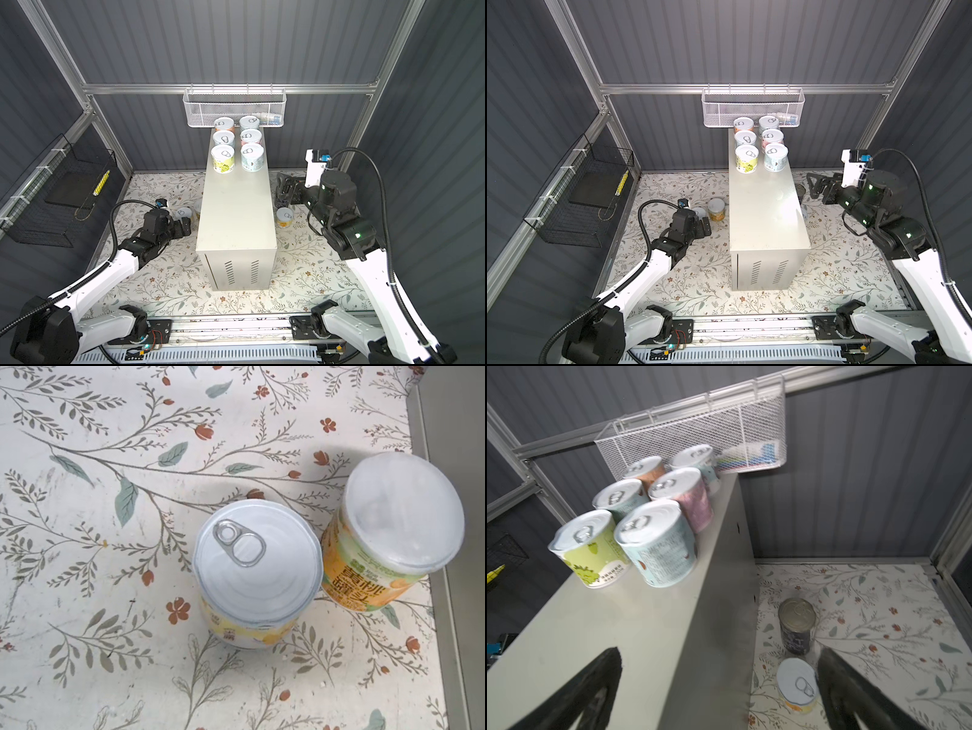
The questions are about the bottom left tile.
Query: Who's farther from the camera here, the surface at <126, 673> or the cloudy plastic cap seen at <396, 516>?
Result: the surface at <126, 673>
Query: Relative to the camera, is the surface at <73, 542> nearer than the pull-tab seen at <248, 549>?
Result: no
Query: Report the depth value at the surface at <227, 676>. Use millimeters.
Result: 231mm
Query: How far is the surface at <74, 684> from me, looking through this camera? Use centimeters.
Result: 22.8cm
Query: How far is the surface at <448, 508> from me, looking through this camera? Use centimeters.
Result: 19.0cm
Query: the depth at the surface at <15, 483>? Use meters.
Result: 0.283m
